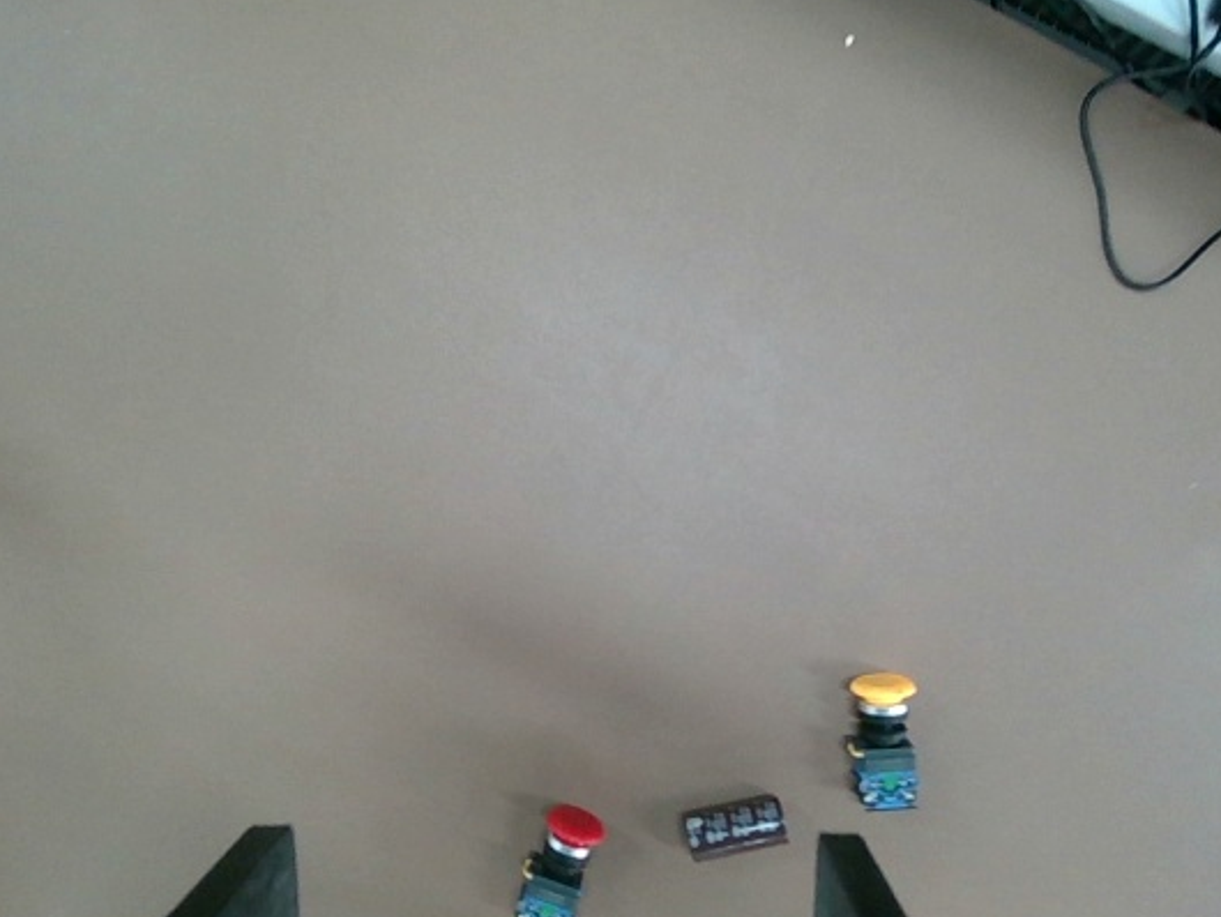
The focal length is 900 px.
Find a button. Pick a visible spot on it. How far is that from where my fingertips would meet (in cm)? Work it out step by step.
Where the fingertips would meet: at (564, 855), depth ~ 16.4 cm
Button: at (554, 869), depth ~ 55.6 cm
Ahead = object depth - fingertip depth = 55.6 - 16.4 = 39.2 cm
Right of the fingertips ~ -3.2 cm
Down from the fingertips ~ 15.2 cm
Straight-line distance = sqrt(ahead**2 + right**2 + down**2) = sqrt(39.2**2 + (-3.2)**2 + 15.2**2) = 42.2 cm
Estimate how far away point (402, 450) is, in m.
0.570
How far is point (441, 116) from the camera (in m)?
0.557
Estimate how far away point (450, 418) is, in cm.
56.8
